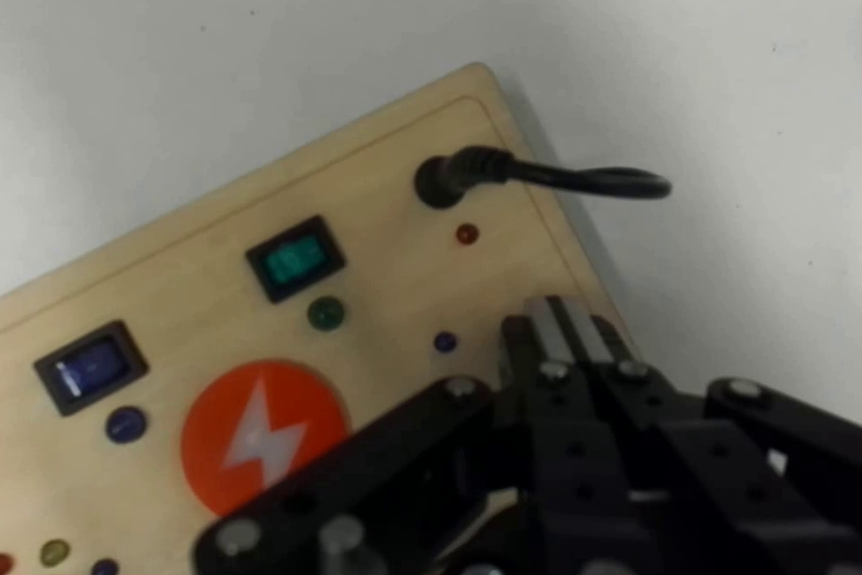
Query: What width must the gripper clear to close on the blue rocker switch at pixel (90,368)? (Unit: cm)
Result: 1.4 cm.
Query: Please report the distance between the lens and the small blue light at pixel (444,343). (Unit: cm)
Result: 16.6 cm.
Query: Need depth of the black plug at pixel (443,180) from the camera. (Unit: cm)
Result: 16.1 cm.
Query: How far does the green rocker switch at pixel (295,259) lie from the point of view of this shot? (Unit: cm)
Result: 16.1 cm.
